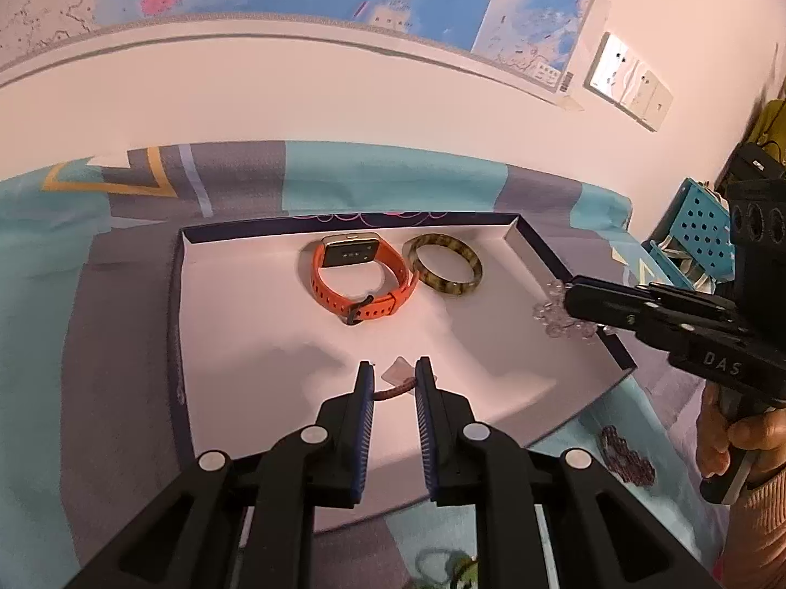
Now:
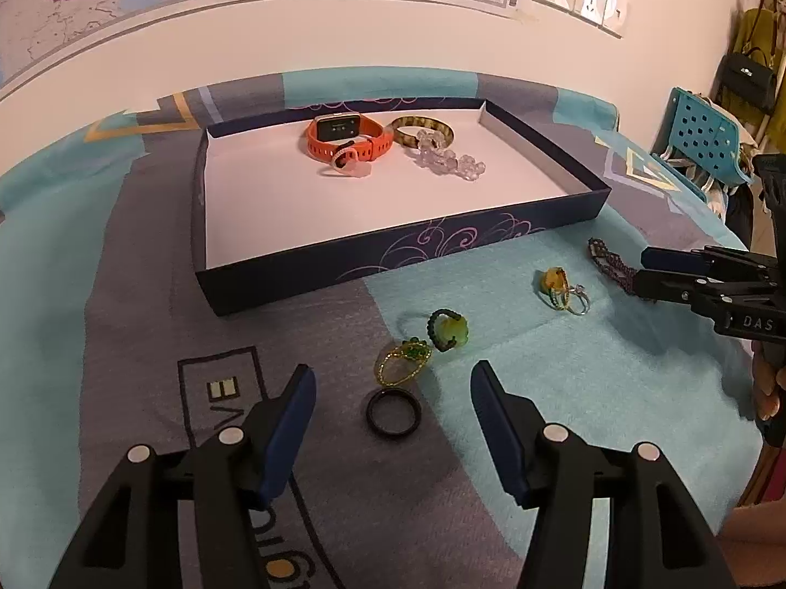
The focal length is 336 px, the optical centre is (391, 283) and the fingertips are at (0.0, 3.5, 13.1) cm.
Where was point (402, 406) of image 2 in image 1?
out of view
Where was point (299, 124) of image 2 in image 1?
[302, 236]
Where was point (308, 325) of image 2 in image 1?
[327, 566]
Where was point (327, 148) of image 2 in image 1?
[338, 300]
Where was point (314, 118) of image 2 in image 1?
[321, 233]
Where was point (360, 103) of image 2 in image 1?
[379, 216]
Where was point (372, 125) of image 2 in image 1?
[391, 254]
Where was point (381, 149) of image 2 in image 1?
[403, 301]
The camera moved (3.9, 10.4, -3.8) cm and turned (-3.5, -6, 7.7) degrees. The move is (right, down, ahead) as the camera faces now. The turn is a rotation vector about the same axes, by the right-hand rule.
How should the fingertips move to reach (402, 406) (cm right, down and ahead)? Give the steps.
Same point in image 1: out of view, so can't triangulate
Depth by eye ≈ 13.4 cm
Right of the camera ≈ 0.4 cm
Down from the camera ≈ 5.2 cm
From the fingertips = (right, down, depth) − fingertips = (0.4, 5.2, 13.4) − (0.0, 3.5, 13.1) = (0.4, 1.7, 0.3) cm
Would closing now pinch that exact spot? maybe
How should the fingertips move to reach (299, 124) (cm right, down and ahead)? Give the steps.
Same point in image 1: (302, 236)
Lens distortion: too large to triangulate
Depth by eye ≈ 27.0 cm
Right of the camera ≈ -8.3 cm
Down from the camera ≈ -14.3 cm
From the fingertips = (right, down, depth) − fingertips = (-8.3, -14.3, 27.0) − (0.0, 3.5, 13.1) = (-8.3, -17.8, 13.9) cm
Would closing now pinch that exact spot? no
